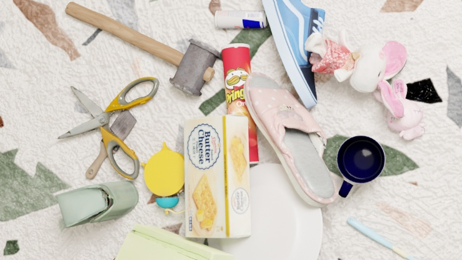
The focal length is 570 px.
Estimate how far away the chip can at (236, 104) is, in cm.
103.4
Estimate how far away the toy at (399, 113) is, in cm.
99.5
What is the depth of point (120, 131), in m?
1.082
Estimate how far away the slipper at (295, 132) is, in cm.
96.7
